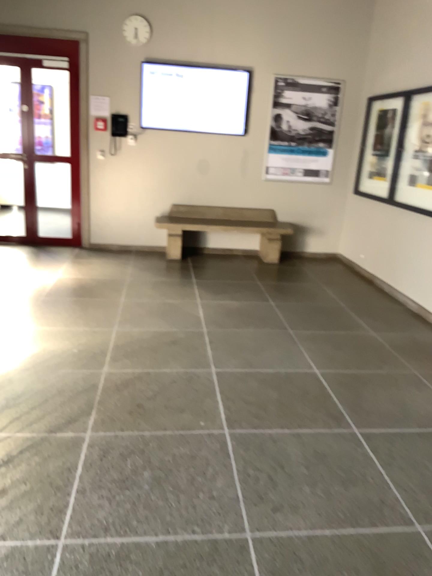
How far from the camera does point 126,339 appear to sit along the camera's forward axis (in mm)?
3502

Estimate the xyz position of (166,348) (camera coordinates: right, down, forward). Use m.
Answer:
(-0.35, 0.44, 3.40)

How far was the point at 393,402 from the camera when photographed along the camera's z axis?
2.88 m

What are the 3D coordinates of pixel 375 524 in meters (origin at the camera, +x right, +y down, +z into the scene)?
(0.63, 0.95, 1.94)

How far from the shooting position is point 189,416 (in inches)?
102

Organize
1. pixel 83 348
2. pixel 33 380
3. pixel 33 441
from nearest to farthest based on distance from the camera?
1. pixel 33 441
2. pixel 33 380
3. pixel 83 348

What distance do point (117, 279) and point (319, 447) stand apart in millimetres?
3065

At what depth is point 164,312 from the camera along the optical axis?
4.08 metres

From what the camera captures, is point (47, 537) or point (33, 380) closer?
point (47, 537)

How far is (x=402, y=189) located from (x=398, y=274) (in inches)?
33.5

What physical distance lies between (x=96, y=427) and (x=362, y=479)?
130cm

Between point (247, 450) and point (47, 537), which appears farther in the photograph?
point (247, 450)

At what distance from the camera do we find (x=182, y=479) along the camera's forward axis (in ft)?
6.95

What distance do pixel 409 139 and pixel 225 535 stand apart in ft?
13.8

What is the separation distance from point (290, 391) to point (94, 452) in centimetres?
122

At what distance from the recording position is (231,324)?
12.9ft

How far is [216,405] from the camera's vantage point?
2.72 m

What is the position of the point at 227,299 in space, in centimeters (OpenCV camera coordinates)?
(10, 12, 452)

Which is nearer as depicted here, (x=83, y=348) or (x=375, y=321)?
(x=83, y=348)

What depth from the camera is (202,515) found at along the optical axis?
1919 millimetres

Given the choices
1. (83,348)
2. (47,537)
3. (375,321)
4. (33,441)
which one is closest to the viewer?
(47,537)

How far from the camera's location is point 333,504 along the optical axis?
6.66 feet

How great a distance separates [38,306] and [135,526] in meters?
2.56
